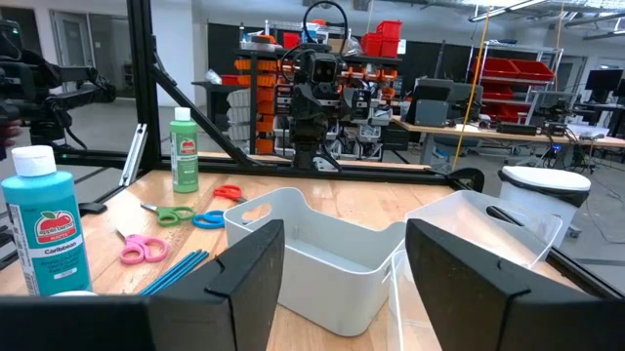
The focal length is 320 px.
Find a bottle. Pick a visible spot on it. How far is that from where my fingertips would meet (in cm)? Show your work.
Where the fingertips would meet: at (344, 231), depth ≈ 10.9 cm
Bottle: at (183, 127), depth ≈ 58.7 cm
Forward = object depth - fingertip depth = 58.7 - 10.9 = 47.8 cm
Right of the fingertips ≈ -25.3 cm
Down from the fingertips ≈ -11.2 cm
Straight-line distance = sqrt(forward^2 + right^2 + down^2) = sqrt(47.8^2 + (-25.3)^2 + (-11.2)^2) = 55.2 cm
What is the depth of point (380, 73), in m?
2.194
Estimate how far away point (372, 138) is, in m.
2.273
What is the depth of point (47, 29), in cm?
438.9
